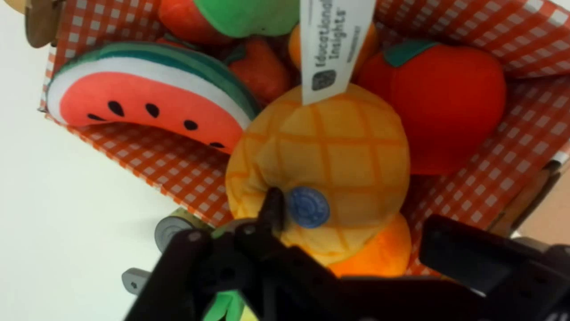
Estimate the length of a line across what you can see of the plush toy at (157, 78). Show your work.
Real size ≈ 4.7 cm
Edge pixels: (149, 125), (163, 44)
Size in the image = sqrt((163 - 149)^2 + (125 - 44)^2) = 82 px
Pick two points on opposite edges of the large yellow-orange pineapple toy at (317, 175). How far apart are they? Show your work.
Real size ≈ 9.1 cm
Edge pixels: (226, 180), (409, 171)
Size in the image = sqrt((409 - 226)^2 + (180 - 171)^2) = 183 px
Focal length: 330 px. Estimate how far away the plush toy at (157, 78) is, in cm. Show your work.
Distance = focal length * real size / size in the image = 330 * 4.7 / 82 = 18.9 cm
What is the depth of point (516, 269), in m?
0.091
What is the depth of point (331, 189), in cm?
15.0
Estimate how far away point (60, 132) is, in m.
0.345
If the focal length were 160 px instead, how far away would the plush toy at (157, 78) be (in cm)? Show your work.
Distance = focal length * real size / size in the image = 160 * 4.7 / 82 = 9.2 cm
